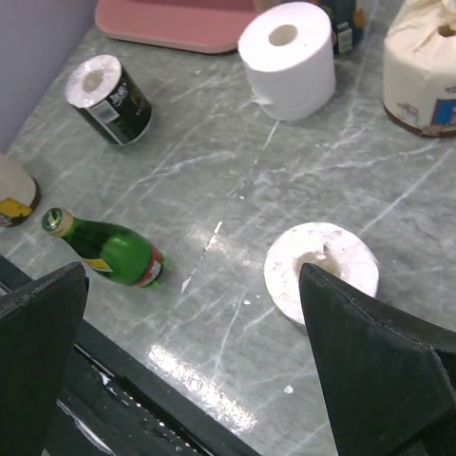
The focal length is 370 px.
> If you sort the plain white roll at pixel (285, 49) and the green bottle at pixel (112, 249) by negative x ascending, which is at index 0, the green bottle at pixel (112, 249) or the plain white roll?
The plain white roll.
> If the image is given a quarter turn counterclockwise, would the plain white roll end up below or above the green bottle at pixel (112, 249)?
Above.
